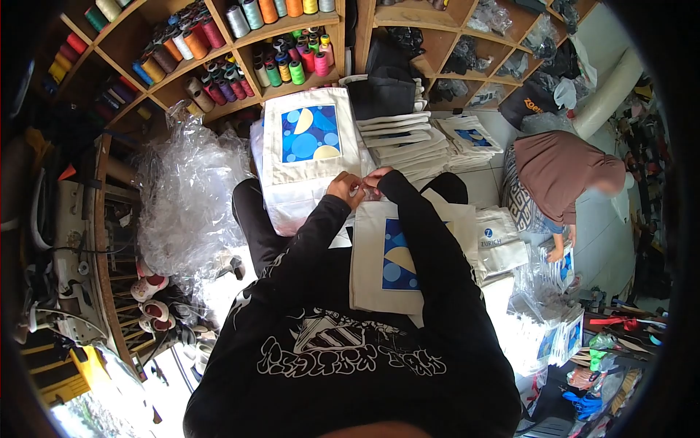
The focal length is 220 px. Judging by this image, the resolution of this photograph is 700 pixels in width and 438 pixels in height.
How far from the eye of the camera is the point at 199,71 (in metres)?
0.651

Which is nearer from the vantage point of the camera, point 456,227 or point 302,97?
point 456,227

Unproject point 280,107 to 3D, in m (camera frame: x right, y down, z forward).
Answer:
(-0.164, -0.326, 0.569)

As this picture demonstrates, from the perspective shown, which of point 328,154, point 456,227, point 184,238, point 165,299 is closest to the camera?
point 456,227

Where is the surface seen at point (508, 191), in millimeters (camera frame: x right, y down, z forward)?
(923, -160, 942)

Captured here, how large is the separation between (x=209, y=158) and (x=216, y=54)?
369 mm

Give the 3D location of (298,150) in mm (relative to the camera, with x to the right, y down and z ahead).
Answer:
(-100, -183, 554)

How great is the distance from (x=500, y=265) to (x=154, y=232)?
1304mm

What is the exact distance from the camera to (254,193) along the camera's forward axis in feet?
1.827

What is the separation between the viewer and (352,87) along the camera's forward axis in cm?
73.1

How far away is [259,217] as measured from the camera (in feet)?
1.745

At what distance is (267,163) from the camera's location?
0.552m

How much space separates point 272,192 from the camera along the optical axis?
54.5 centimetres

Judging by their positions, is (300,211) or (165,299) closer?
(300,211)

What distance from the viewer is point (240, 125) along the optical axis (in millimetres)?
1012

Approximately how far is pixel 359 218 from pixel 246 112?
920 mm

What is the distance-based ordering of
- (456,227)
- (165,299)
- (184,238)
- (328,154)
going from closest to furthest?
(456,227) → (328,154) → (184,238) → (165,299)

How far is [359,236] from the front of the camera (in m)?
0.472

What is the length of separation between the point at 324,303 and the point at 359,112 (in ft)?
2.131

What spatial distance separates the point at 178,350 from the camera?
3.303 feet

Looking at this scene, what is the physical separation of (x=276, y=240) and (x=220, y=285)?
0.738 metres

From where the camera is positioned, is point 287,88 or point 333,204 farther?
point 287,88

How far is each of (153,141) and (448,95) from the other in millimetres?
1530
